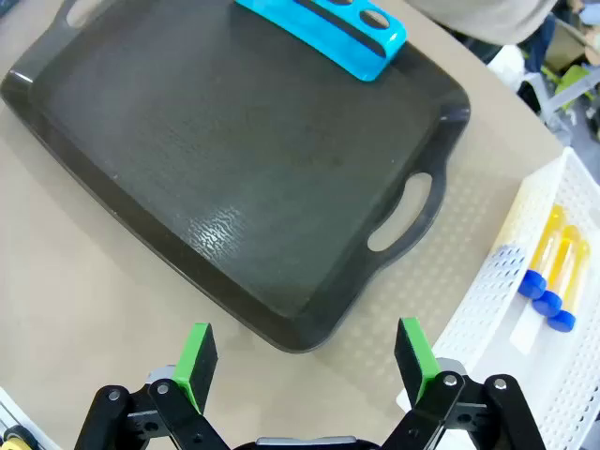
Operator: Distance of the spot at pixel (123, 400) relative to the blue-capped tubes @ (553, 258) in millimetres?
Robot: 358mm
Operator: Taking depth into account, what's the distance between the dark tray @ (235, 179) and the spot at pixel (37, 392) in millimetres?
Robot: 266mm
Operator: Along the viewing direction, how far away is the blue-capped tubes @ (553, 258) in millimetres?
Robot: 272mm
Operator: For this image, determine the depth of the white basket @ (478, 300). Report lengths in millimetres.
Robot: 255mm
Operator: Compare the depth of the dark tray @ (235, 179) and the spot at pixel (123, 400). Which is farther?
Robot: The dark tray @ (235, 179)
Operator: Where along the depth axis is the spot at pixel (223, 385), counting from the camera in millimetres?
Robot: 243mm
Operator: How far does the camera sit from the spot at pixel (569, 387) in millimetres?
Robot: 263mm
Operator: What distance separates the spot at pixel (37, 392) from the camera in millimetres?
Robot: 213mm
